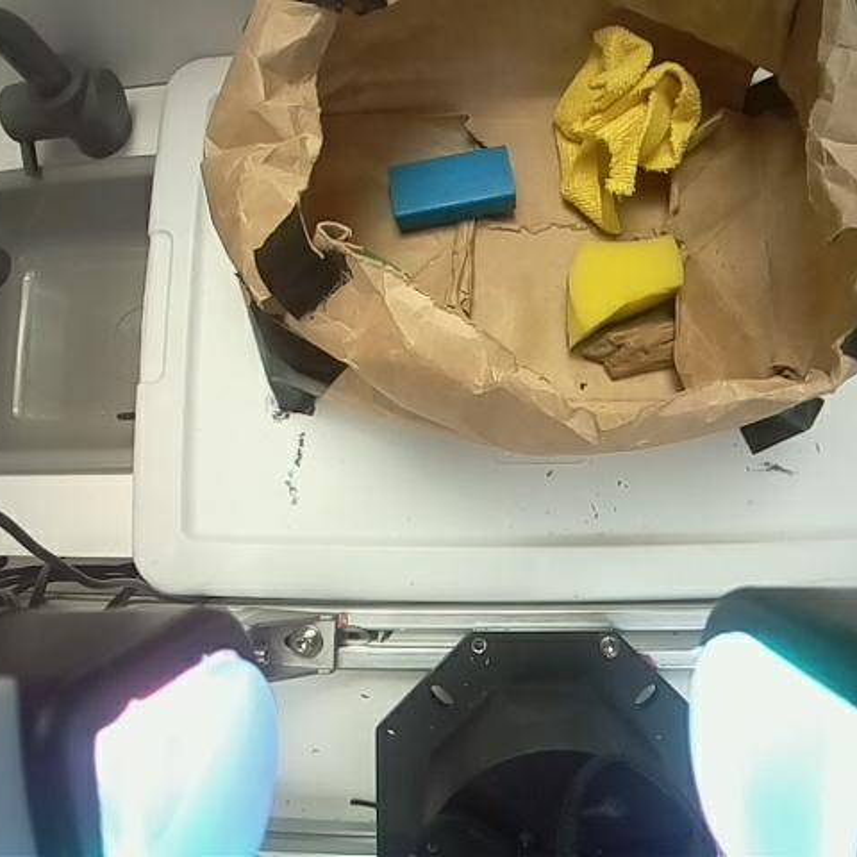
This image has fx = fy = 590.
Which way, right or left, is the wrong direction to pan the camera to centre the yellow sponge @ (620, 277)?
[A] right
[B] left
[B] left
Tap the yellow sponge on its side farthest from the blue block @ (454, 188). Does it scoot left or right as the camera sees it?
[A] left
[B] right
[A] left
